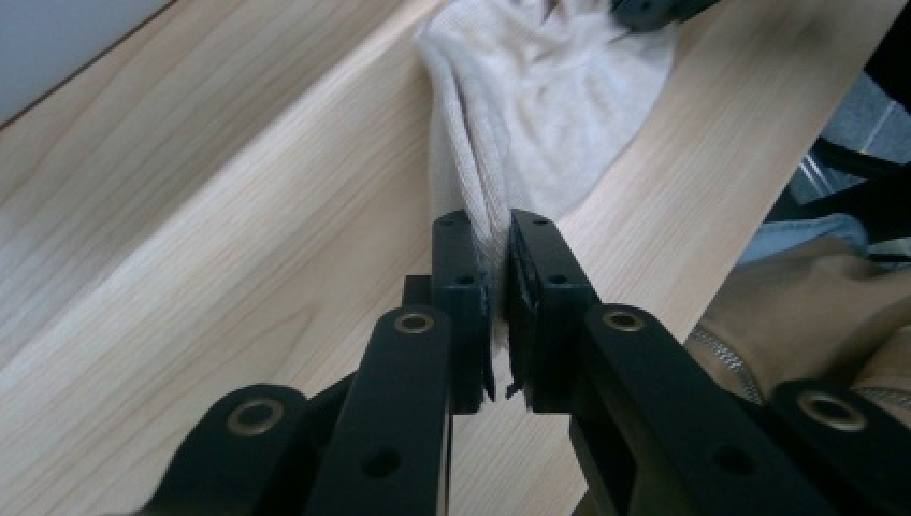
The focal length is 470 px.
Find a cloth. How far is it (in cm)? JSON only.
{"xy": [548, 78], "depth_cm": 18.1}
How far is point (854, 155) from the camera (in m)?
1.120
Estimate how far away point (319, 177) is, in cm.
15.4
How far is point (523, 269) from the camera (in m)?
0.091
